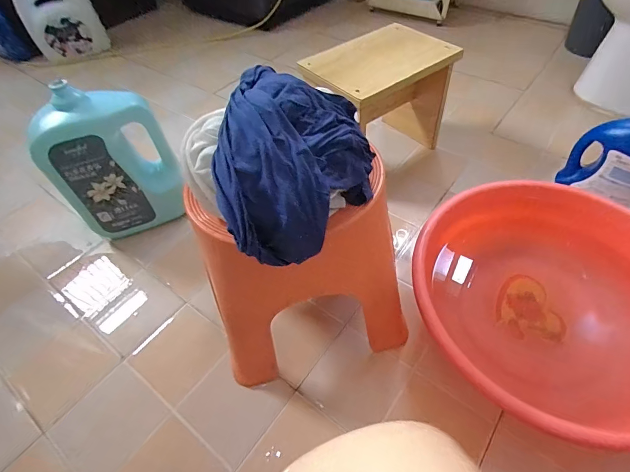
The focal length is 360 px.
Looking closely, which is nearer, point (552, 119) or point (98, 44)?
point (552, 119)

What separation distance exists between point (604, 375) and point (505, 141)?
700mm

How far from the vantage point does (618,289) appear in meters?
0.603

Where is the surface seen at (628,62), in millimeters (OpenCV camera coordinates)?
(929, -514, 1007)

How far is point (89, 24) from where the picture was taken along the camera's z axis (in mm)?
1587

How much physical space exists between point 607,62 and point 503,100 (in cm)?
31.1

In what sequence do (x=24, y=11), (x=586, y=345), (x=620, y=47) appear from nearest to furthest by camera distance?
1. (x=586, y=345)
2. (x=620, y=47)
3. (x=24, y=11)

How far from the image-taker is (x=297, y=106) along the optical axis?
0.402 m

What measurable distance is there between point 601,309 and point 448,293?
26.0cm

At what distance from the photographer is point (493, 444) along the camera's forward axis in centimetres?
55.1

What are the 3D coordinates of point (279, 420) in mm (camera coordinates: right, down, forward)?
(-58, 310, 611)

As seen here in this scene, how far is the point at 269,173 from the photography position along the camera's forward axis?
370mm

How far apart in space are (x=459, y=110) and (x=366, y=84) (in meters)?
0.495

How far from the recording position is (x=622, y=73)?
102.8 centimetres

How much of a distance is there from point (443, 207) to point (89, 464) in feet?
2.363

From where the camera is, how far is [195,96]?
5.221 feet

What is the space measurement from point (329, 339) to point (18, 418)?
681 mm

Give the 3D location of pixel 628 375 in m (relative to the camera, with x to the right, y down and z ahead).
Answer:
(0.489, 0.217, 0.531)

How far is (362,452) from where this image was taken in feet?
1.138

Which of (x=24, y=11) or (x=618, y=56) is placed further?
(x=24, y=11)

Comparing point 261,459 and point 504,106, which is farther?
point 504,106

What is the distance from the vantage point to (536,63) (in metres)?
1.286

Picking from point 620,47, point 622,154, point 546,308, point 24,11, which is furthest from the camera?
point 24,11
